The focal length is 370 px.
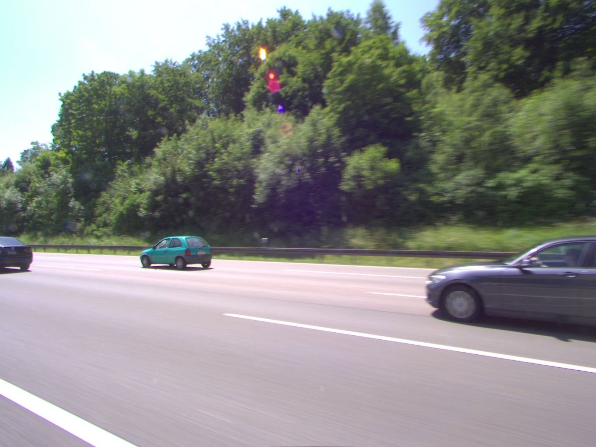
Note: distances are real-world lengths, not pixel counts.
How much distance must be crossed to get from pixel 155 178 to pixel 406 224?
2525 cm

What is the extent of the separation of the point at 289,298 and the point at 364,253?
10899 millimetres

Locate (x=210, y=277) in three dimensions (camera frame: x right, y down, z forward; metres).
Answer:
(-3.06, 1.83, 12.92)

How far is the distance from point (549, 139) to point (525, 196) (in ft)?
11.1

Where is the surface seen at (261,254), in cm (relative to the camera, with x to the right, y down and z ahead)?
(-255, 212, 2604)

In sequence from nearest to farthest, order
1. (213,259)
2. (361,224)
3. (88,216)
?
1. (213,259)
2. (361,224)
3. (88,216)

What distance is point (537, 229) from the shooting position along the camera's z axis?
60.6 feet

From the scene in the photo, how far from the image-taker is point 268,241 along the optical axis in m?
27.4

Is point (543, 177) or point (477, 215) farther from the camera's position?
point (477, 215)

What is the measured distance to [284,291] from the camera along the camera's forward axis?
9.49 m

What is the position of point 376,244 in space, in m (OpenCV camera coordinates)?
(4.72, 1.20, 21.68)

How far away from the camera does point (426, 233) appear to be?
2114cm

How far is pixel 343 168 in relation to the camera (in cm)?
2639

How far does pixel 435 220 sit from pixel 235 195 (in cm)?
1560

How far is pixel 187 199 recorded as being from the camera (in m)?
35.6

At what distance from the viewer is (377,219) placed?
24.5 metres

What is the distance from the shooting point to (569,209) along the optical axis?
18.1 metres

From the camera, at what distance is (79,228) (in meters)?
44.8

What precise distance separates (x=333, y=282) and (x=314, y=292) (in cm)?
211

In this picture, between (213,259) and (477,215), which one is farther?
(477,215)

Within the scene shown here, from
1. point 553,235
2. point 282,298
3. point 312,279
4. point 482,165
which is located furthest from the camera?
point 482,165

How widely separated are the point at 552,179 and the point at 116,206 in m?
41.4

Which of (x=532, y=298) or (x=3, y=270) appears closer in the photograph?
(x=532, y=298)
